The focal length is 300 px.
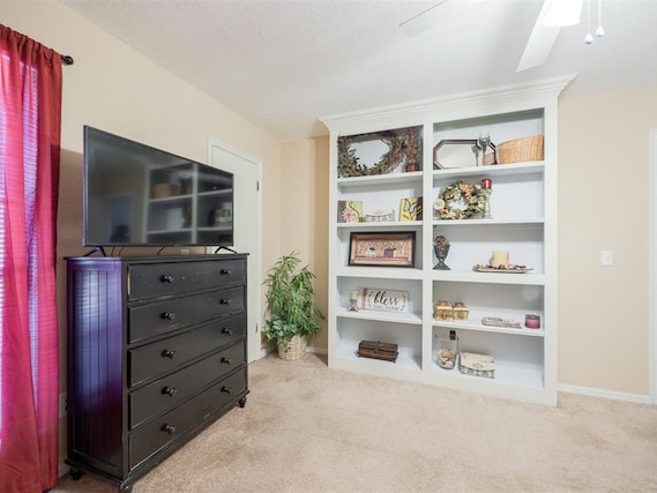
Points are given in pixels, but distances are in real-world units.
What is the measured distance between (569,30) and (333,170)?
6.28 feet

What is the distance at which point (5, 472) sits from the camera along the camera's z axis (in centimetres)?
126

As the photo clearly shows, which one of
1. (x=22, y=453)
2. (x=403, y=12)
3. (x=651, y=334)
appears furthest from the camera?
(x=651, y=334)

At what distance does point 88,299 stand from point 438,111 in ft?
9.21

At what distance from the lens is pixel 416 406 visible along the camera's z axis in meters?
2.23

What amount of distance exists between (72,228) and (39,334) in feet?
1.83

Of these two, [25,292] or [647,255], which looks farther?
[647,255]

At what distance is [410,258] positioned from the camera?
112 inches

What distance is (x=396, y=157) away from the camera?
2855mm

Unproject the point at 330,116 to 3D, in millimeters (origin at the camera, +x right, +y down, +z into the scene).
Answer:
(24, -1266, 2898)

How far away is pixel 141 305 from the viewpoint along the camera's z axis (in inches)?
57.7

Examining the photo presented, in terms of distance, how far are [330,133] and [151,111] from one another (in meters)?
1.54

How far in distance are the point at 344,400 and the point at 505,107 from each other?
2664 millimetres

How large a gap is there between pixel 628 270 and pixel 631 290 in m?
0.15

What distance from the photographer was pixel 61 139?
158 cm

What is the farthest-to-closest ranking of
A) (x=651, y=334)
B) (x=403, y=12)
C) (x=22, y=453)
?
1. (x=651, y=334)
2. (x=403, y=12)
3. (x=22, y=453)

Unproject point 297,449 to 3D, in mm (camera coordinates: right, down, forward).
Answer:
(-180, 1184, 1740)

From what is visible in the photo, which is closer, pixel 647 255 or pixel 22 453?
pixel 22 453

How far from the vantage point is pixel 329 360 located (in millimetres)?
2969

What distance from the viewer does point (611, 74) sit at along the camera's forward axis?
213cm

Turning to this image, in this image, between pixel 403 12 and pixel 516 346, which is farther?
pixel 516 346

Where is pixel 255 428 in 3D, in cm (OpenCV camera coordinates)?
(-47, 118, 194)

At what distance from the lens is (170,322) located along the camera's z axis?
162cm
